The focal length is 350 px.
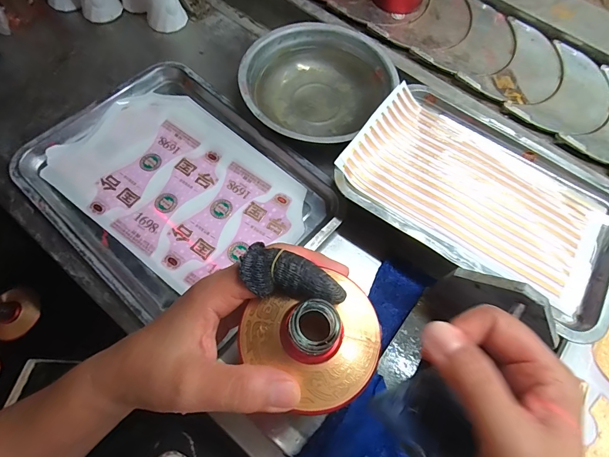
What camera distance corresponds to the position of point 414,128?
41.7cm

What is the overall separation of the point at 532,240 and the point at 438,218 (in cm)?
10.5

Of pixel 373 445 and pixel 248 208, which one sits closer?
pixel 373 445

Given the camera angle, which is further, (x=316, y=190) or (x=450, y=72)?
(x=450, y=72)

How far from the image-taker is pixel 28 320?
543 mm

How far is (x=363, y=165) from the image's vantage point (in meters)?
0.389

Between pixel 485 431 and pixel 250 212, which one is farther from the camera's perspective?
pixel 250 212

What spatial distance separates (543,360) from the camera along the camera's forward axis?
171mm

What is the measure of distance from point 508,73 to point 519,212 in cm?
23.6

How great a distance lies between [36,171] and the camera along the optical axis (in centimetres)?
42.2

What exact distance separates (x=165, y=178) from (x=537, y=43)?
1.883ft

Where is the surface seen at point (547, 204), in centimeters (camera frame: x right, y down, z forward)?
(27.7, -2.7, 39.6)

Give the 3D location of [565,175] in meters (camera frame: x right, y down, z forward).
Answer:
(0.308, -0.063, 0.409)

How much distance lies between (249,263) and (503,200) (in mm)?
332

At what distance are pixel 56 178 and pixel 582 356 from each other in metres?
0.629

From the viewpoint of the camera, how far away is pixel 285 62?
1.607 feet

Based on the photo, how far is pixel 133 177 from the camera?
0.431 m

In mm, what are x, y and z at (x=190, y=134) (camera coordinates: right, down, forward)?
(-152, -125, 461)

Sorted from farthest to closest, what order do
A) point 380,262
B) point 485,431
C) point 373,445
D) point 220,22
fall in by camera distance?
point 220,22
point 380,262
point 373,445
point 485,431

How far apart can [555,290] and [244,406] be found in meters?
0.341

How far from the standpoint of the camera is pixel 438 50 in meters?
0.508

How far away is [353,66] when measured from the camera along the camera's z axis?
0.491 m

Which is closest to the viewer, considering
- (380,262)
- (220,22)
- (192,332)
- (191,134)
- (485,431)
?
(485,431)
